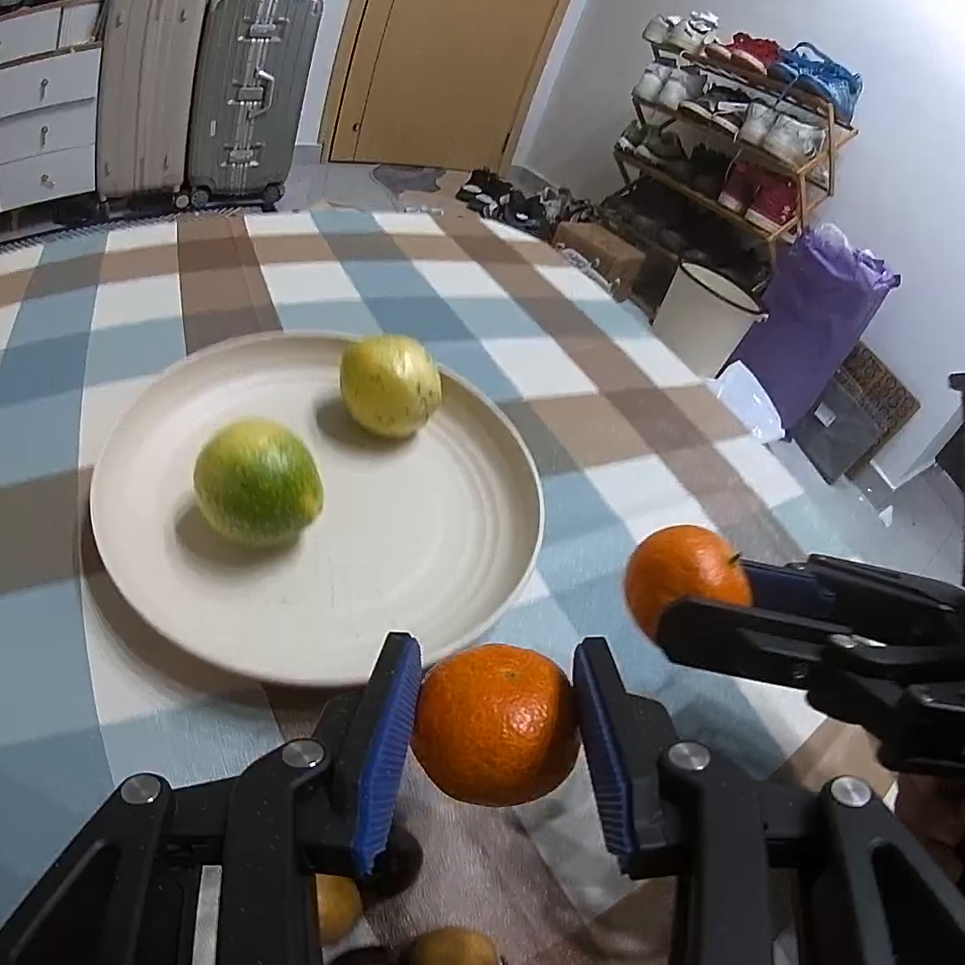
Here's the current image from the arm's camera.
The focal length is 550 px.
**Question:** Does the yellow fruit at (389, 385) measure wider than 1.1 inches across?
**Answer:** Yes

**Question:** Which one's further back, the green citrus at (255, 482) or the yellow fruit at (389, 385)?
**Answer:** The yellow fruit

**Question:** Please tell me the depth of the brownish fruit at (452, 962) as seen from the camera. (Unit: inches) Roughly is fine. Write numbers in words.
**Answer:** Five inches

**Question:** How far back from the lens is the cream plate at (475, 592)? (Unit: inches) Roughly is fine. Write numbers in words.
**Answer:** Nine inches

